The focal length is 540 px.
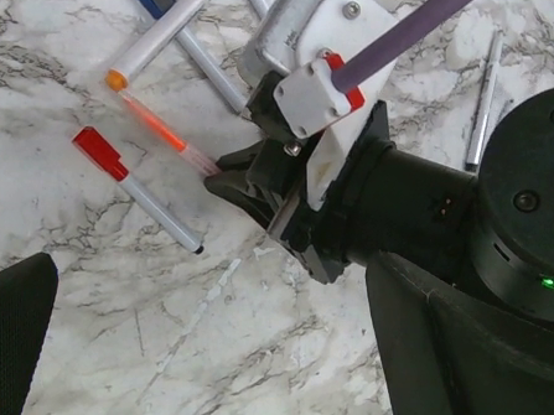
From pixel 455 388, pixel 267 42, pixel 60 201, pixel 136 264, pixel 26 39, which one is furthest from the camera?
pixel 136 264

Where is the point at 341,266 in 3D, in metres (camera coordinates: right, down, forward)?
(0.032, 0.030, 0.274)

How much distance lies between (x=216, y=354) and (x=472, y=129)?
0.305m

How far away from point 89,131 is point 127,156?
31 mm

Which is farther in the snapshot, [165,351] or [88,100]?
[165,351]

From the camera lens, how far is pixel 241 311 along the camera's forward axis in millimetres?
372

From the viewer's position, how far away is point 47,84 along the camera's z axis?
0.274m

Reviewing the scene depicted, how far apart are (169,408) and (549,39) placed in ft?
1.624

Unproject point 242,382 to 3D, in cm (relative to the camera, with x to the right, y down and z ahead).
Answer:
(-2.5, 12.3, 38.1)

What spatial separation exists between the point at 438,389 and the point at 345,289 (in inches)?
12.89

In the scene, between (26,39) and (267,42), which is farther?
(26,39)

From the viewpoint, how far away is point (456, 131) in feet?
1.584

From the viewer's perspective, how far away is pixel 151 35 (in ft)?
0.937

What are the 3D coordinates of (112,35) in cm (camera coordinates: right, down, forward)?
(-9.2, -9.6, 29.1)

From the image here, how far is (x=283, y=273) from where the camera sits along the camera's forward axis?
0.389 metres

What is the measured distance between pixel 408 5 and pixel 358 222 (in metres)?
0.260

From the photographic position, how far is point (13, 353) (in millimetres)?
115

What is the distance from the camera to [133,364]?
12.93 inches

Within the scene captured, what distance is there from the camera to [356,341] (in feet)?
1.460

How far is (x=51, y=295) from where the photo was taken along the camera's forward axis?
0.461ft

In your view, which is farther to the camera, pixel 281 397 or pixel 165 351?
pixel 281 397

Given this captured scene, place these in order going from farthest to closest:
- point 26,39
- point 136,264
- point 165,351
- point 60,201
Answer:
point 165,351 > point 136,264 > point 60,201 > point 26,39

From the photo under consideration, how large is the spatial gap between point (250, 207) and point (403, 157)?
10.5 cm
